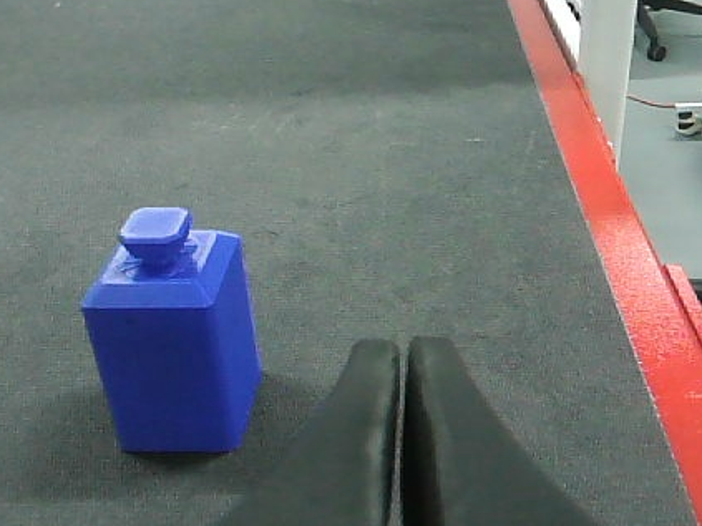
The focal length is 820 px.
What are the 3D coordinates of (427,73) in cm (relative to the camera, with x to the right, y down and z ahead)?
(5.9, -14.7, 62.6)

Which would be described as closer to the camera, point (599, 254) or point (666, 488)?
point (666, 488)

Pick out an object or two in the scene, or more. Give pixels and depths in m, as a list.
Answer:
- block (173, 336): 0.286 m
- belt (289, 38): 0.718 m

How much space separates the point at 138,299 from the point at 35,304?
0.14 metres

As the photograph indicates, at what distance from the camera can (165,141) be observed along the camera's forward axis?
55.3cm

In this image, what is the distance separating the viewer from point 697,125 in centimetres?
227.3

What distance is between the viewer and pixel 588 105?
1.846 ft

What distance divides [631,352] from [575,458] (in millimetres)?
66

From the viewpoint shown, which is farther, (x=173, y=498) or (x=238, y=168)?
(x=238, y=168)

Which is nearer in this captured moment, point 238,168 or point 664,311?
point 664,311

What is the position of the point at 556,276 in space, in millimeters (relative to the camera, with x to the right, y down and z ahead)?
(99, 7, 392)

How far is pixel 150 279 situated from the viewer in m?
0.29

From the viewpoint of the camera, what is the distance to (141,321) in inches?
11.22

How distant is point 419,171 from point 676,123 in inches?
82.44

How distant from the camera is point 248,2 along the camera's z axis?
81.8 centimetres

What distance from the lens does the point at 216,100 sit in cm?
60.9

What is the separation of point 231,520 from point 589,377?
277 millimetres

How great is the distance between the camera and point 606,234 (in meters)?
0.42
